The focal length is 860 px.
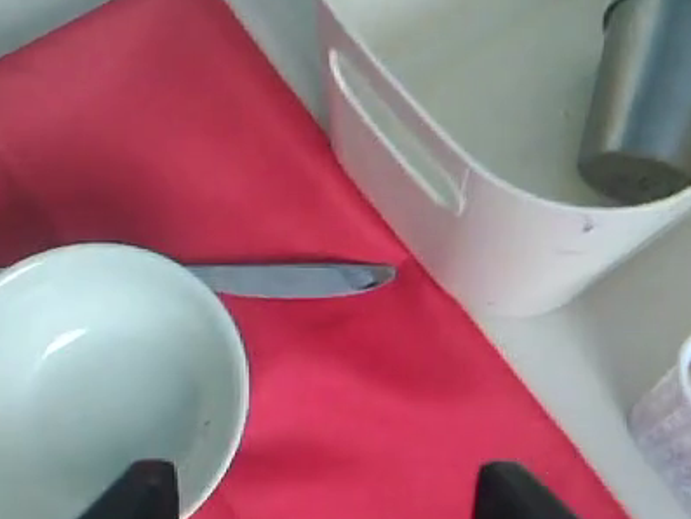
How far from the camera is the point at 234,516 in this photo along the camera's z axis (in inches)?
14.25

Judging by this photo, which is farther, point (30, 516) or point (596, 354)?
point (596, 354)

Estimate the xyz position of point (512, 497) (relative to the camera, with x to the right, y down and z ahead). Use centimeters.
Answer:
(2.0, 2.9, 10.3)

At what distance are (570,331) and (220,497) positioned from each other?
0.176m

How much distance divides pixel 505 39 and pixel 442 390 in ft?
0.644

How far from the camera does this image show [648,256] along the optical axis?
0.416 meters

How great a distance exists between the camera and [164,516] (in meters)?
0.105

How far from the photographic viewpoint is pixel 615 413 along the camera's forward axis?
1.268ft

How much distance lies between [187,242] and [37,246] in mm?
70

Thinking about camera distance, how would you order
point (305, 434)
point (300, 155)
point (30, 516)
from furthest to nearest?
1. point (300, 155)
2. point (305, 434)
3. point (30, 516)

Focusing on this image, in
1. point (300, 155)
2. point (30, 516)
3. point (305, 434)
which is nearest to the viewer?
point (30, 516)

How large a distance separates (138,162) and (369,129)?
0.137m

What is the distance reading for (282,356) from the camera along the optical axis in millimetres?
389

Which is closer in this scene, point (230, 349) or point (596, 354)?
point (230, 349)

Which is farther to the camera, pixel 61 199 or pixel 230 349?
pixel 61 199

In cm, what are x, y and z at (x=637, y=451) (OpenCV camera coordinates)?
(12.8, 8.5, 38.0)

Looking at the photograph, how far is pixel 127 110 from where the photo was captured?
1.406 ft

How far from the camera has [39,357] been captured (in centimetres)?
37.4

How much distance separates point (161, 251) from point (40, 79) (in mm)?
109

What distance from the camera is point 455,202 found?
31.7 centimetres

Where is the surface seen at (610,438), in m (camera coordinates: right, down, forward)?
(0.117, 0.079, 0.382)

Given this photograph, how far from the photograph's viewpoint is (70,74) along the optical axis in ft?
1.413

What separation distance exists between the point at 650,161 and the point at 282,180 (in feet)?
0.553
